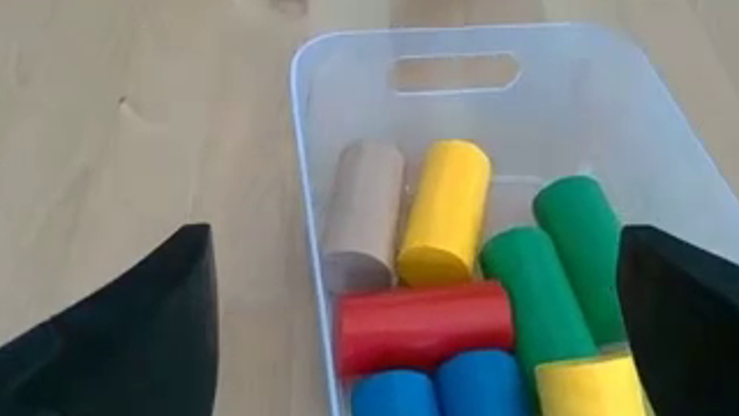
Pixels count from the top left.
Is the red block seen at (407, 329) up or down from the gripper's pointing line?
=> Down.
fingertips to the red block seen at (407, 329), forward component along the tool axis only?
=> 12.4 cm.
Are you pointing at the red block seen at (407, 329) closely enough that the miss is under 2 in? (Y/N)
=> N.
